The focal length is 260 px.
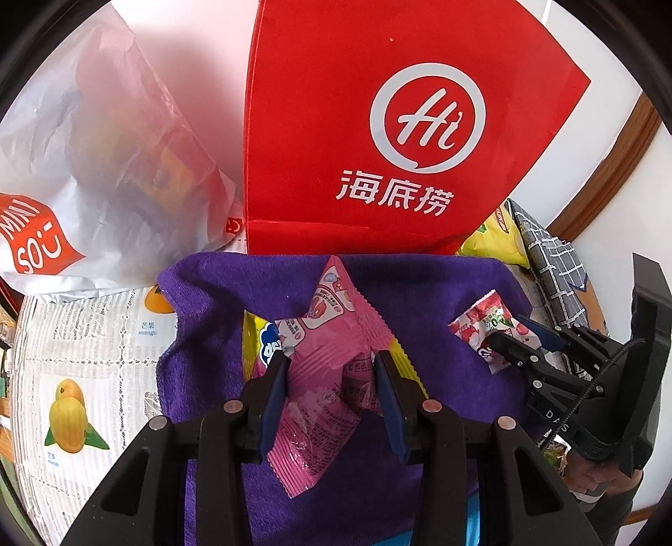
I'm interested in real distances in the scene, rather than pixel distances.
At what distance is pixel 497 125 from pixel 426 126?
5.9 centimetres

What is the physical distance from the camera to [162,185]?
128 mm

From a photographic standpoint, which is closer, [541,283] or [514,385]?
[514,385]

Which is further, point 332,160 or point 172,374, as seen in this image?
point 332,160

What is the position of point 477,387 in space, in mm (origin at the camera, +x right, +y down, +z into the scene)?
(139, 90, 205)

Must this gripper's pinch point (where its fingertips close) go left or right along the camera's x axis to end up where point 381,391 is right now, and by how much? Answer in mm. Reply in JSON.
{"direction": "right", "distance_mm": 20}

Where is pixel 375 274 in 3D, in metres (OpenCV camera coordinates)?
(0.039, -0.015, 0.223)

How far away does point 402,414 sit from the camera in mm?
71

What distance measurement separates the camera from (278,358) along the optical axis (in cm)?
10.3

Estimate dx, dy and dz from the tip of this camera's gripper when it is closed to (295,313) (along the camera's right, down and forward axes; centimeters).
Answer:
(-2.8, -1.8, 7.2)

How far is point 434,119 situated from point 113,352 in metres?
0.287

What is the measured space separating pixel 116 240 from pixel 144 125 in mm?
72

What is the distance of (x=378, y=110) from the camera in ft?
0.401

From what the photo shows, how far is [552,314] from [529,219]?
0.696 ft

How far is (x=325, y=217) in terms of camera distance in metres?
0.195

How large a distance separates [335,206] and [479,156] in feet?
0.389

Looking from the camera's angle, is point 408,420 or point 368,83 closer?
point 408,420

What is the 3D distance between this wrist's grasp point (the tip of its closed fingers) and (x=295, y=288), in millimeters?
89

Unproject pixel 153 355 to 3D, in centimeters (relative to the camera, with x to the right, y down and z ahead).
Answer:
(-13.5, 4.8, 15.8)

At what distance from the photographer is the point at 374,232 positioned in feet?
0.704

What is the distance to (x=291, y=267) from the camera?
0.194 meters

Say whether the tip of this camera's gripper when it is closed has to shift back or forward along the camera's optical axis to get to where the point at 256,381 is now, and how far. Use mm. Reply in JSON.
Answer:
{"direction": "back", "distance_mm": 42}

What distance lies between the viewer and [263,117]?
4.58 inches

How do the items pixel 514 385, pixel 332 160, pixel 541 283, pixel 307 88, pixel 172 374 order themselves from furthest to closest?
pixel 541 283 > pixel 514 385 > pixel 332 160 > pixel 172 374 > pixel 307 88

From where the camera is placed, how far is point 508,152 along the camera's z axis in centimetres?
14.4

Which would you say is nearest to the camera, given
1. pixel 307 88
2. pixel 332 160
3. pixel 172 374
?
pixel 307 88

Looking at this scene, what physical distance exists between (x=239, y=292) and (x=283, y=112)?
5.13 inches
